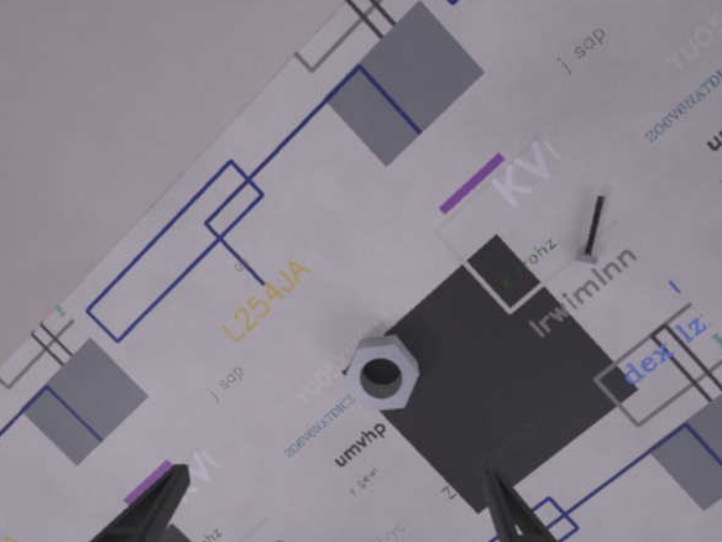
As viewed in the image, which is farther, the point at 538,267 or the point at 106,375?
the point at 106,375

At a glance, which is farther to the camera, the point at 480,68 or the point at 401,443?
the point at 401,443

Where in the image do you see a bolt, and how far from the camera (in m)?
(592, 233), 0.205 m

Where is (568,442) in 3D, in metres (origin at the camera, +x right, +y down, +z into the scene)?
(0.108, 0.089, 0.225)

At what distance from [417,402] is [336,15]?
196 millimetres

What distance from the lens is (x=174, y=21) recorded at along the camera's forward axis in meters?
1.105

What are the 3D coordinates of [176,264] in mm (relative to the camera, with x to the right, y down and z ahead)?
(-97, -3, 229)

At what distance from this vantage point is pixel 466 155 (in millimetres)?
210

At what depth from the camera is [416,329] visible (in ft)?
0.733

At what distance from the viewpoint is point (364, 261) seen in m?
0.221

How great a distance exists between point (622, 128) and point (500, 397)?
0.472 feet

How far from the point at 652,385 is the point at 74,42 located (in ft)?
4.700

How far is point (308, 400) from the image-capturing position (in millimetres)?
233

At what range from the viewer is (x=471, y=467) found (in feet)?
0.759

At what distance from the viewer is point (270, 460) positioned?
24.0 centimetres

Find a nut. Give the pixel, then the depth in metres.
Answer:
(381,392), 0.219 metres

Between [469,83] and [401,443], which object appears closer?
[469,83]

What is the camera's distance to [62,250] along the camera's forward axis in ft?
3.980

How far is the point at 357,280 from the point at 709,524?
223mm
